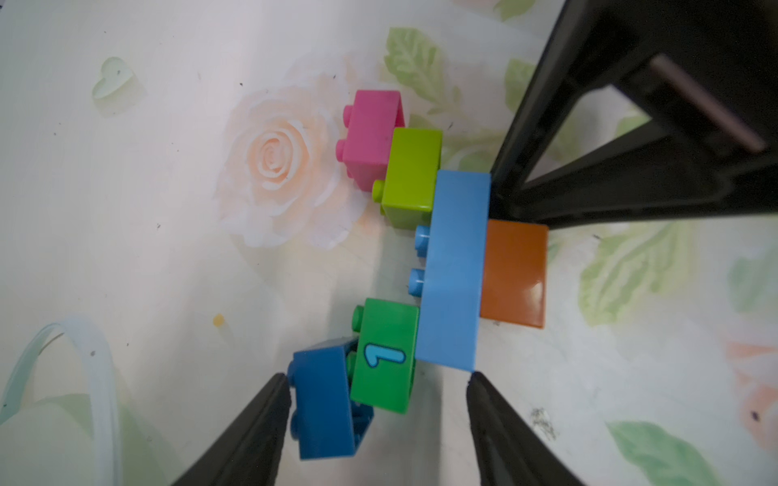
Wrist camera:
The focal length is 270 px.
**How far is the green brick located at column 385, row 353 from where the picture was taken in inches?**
4

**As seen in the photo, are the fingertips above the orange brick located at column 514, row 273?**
No

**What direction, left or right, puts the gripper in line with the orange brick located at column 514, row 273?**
right

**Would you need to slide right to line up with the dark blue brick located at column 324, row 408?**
No

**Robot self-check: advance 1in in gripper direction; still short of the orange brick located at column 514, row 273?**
No

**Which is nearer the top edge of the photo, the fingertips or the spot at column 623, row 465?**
The fingertips

